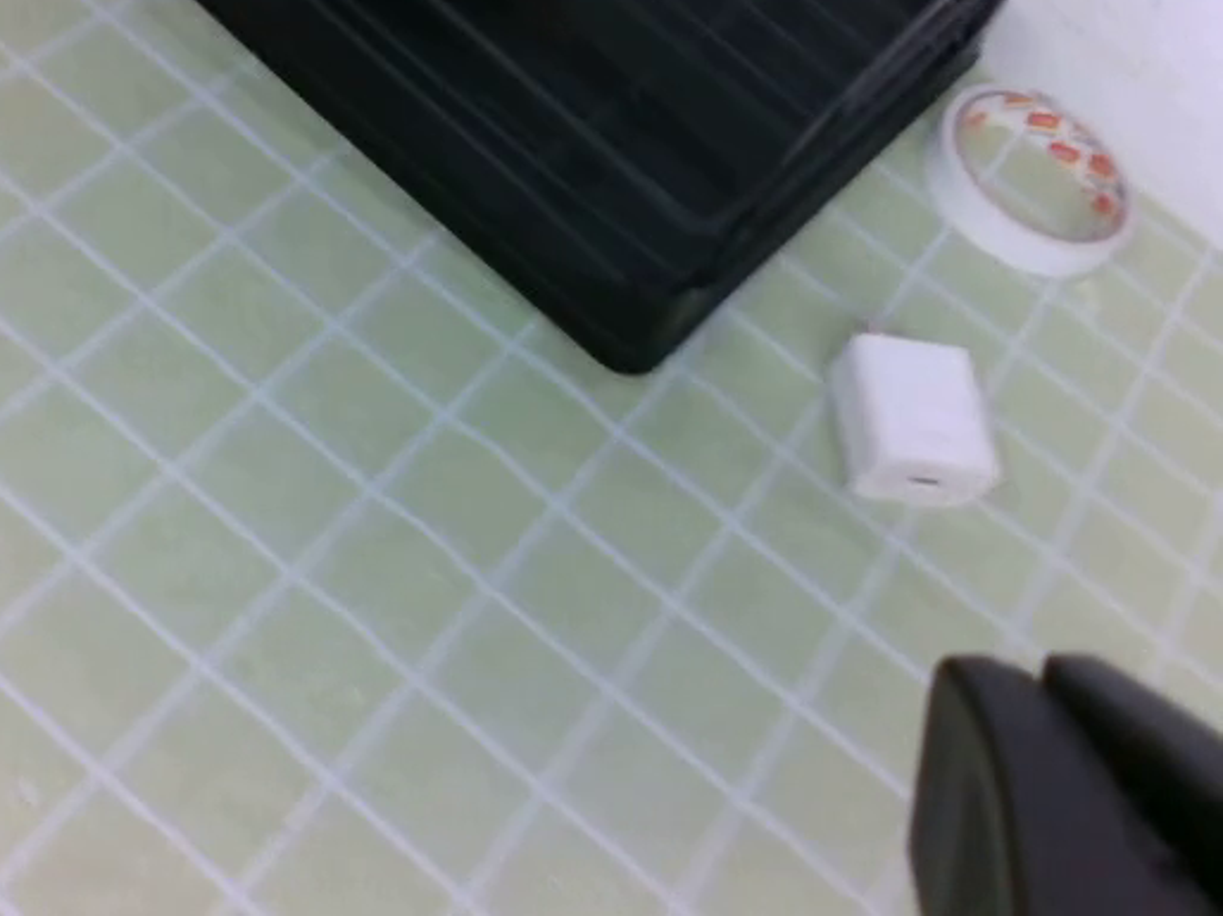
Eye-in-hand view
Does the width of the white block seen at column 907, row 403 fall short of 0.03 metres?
nope

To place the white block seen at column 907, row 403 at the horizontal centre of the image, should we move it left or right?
left

